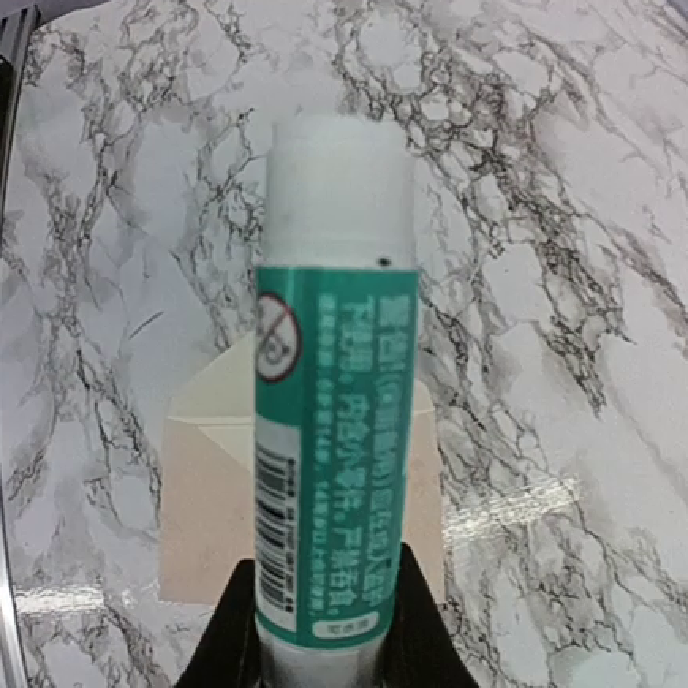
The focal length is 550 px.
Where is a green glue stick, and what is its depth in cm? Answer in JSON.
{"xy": [336, 275], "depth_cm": 5.5}
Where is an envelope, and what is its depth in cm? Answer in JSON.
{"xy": [206, 513], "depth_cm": 29.7}
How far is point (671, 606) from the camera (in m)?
0.237
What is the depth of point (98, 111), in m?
0.446
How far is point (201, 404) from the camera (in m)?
0.325
